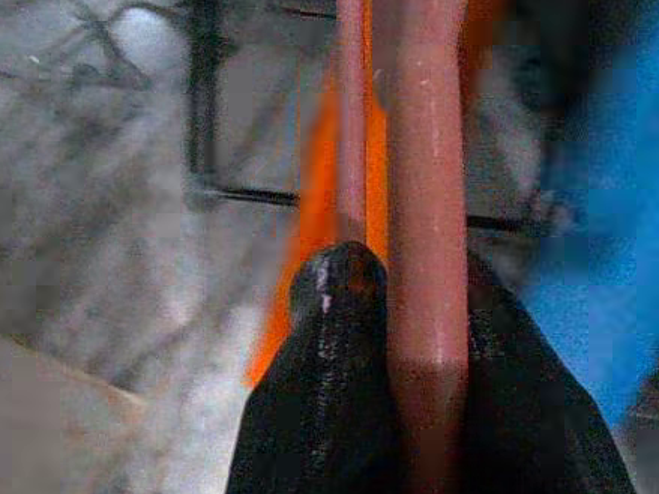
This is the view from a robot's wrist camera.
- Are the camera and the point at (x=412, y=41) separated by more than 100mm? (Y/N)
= N.
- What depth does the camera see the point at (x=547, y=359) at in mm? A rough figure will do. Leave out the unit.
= 64
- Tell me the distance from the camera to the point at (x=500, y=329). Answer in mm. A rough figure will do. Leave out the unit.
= 67
